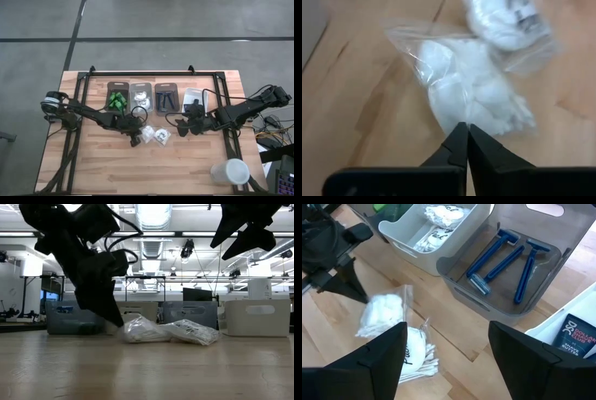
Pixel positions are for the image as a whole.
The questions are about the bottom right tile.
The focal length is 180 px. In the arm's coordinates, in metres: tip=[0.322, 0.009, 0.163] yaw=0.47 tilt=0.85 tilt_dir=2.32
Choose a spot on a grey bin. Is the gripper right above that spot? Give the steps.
Grey bin: at (566, 231)
Going straight down, the gripper lands at: (477, 362)
Gap right in the picture ≈ 0.158 m
Gap up in the picture ≈ 0.187 m
Picture right, in the arm's axes = (cos(yaw), sin(yaw)) = (cos(0.47), sin(0.47)) = (0.892, 0.453)
Picture up, in the arm's axes = (-sin(yaw), cos(yaw)) = (-0.453, 0.892)
Move = gap right × picture right + gap up × picture up = 0.158 × (0.892, 0.453) + 0.187 × (-0.453, 0.892) = (0.056, 0.238) m
Goal = tip + move = (0.322, 0.009) + (0.056, 0.238) = (0.378, 0.247) m
Length of the move = √(0.056² + 0.238²) = 0.244 m
Lined up (within 0.02 m)? 0.244 ≥ 0.02, so no
